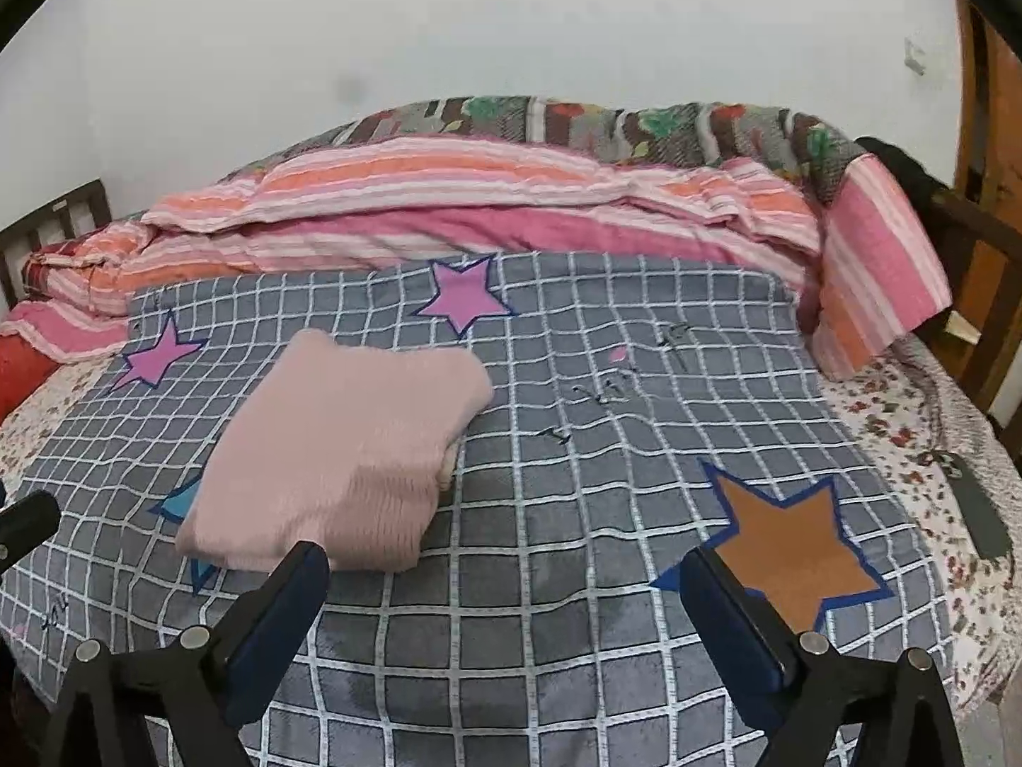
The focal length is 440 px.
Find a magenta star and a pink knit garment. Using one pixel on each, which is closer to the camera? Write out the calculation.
Magenta star: pixel (462, 300), depth ≈ 50.3 cm
Pink knit garment: pixel (332, 457), depth ≈ 26.7 cm
Comparison: 26.7 < 50.3
Closer to the camera: pink knit garment
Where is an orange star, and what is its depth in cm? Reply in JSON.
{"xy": [788, 549], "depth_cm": 24.8}
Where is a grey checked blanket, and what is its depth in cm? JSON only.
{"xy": [514, 700], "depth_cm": 20.2}
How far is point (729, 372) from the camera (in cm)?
42.5
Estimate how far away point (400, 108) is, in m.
0.563
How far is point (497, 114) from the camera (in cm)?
53.9
